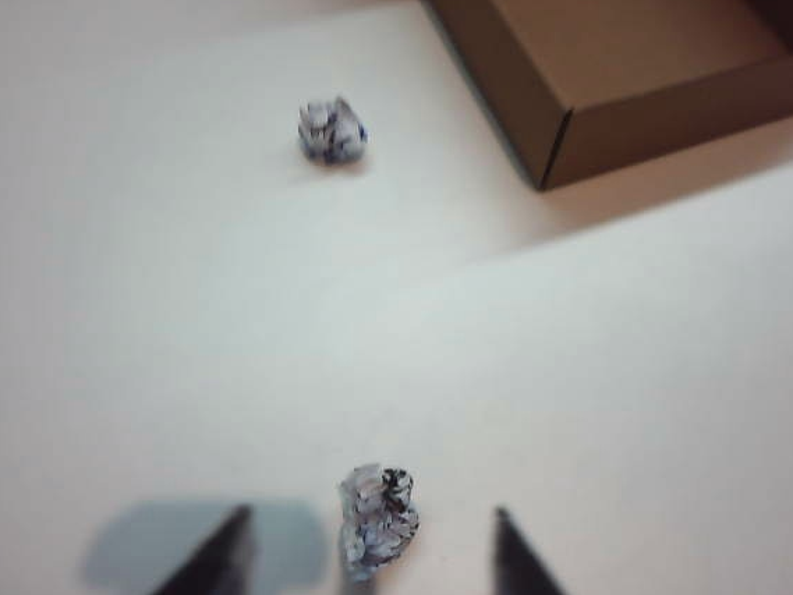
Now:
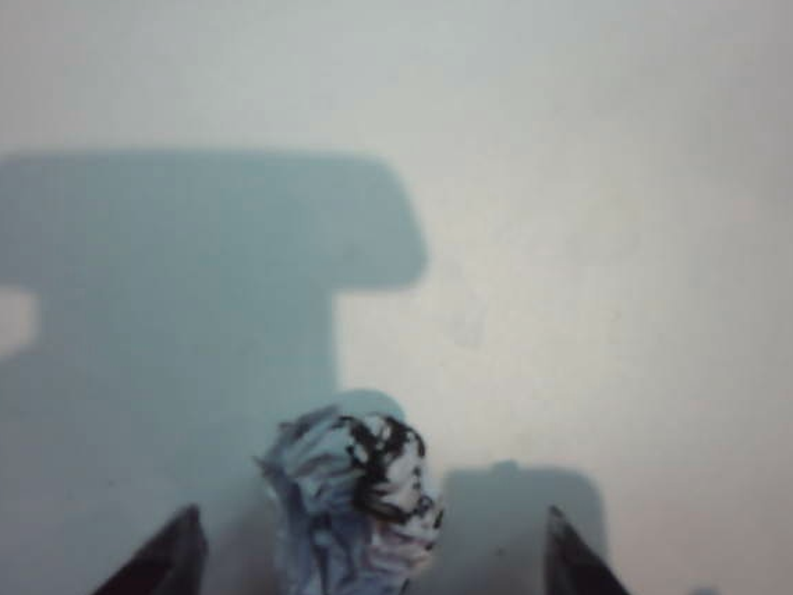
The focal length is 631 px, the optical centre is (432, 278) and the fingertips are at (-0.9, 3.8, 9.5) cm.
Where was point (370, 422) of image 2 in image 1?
[391, 467]
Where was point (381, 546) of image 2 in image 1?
[391, 524]
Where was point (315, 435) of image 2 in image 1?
[367, 472]
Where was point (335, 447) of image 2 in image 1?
[376, 476]
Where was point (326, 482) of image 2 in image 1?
[371, 493]
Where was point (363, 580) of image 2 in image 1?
[381, 541]
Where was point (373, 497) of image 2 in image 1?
[392, 494]
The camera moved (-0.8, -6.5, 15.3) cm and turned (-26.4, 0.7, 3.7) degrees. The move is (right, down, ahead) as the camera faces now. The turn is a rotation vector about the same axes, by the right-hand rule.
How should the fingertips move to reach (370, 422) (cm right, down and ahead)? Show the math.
Same point in image 1: (391, 467)
Lens distortion: small
Corrected for the turn = (391, 467) rotated by (26.4, -0.7, -3.7) degrees = (387, 173)
Disparity in y = 173 - 422 = -249 px
Pixels from centre = 173 - 278 = -105 px
Depth = (focal length · move down - pixels from centre · move ahead) / disparity = (631 · (-6.5) - (-105) · 15.3) / (-249) = (-4101.5 - (-1606.5)) / (-249) = -2495 / (-249) = 10.0 cm
Right of the camera = (x - centre x) · depth / focal length = (370 - 432) · 10.0 / 631 = -1.0 cm
Down from the camera = (y - centre y) · depth / focal length = (422 - 278) · 10.0 / 631 = 2.3 cm
Offset = (right, down, depth) - fingertips = (-1.0, 2.3, 10.0) - (-0.9, 3.8, 9.5) = (-0.1, -1.5, 0.5) cm
Between the fingers? maybe
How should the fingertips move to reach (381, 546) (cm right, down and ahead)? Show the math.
Same point in image 1: (391, 524)
Lens distortion: small
Corrected for the turn = (391, 524) rotated by (26.4, -0.7, -3.7) degrees = (392, 224)
Disparity in y = 224 - 546 = -322 px
Pixels from centre = 224 - 278 = -54 px
Depth = (focal length · move down - pixels from centre · move ahead) / disparity = (631 · (-6.5) - (-54) · 15.3) / (-322) = (-4101.5 - (-826.2)) / (-322) = -3275.3 / (-322) = 10.2 cm
Right of the camera = (x - centre x) · depth / focal length = (381 - 432) · 10.2 / 631 = -0.8 cm
Down from the camera = (y - centre y) · depth / focal length = (546 - 278) · 10.2 / 631 = 4.3 cm
Offset = (right, down, depth) - fingertips = (-0.8, 4.3, 10.2) - (-0.9, 3.8, 9.5) = (0.1, 0.5, 0.7) cm
Between the fingers? yes
